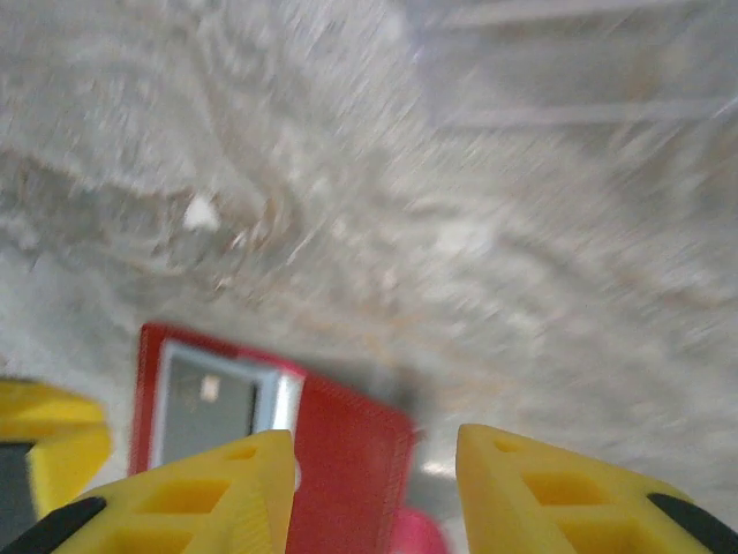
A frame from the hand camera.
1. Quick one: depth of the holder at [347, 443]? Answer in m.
0.193
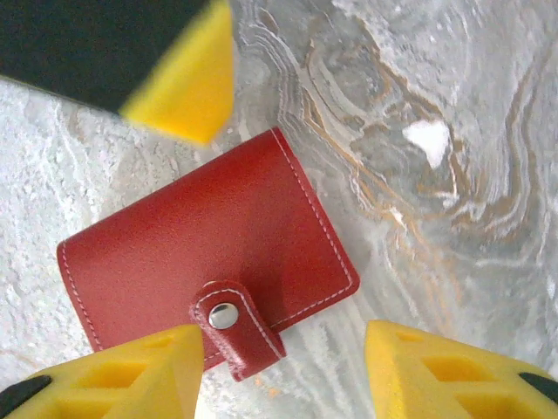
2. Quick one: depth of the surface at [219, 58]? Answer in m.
0.083
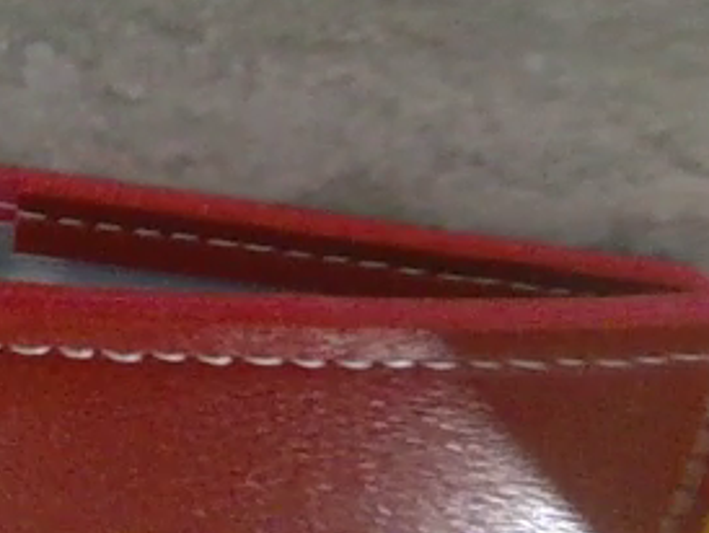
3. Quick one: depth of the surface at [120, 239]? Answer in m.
0.080
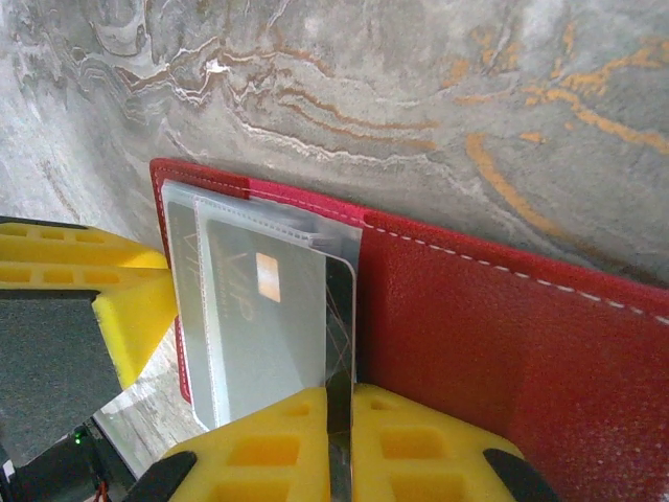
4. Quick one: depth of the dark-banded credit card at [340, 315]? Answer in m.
0.085
